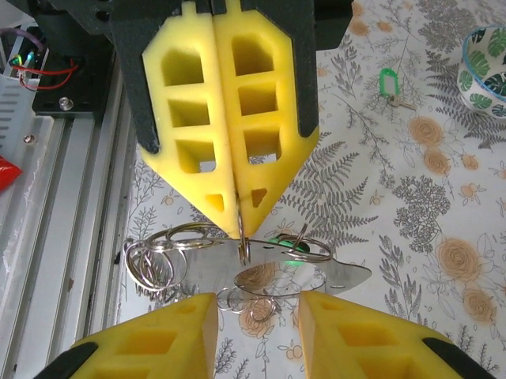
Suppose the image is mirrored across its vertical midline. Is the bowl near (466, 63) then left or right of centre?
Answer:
Left.
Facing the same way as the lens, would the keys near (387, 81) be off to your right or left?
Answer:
Right.
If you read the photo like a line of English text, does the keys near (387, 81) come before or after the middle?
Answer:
After.
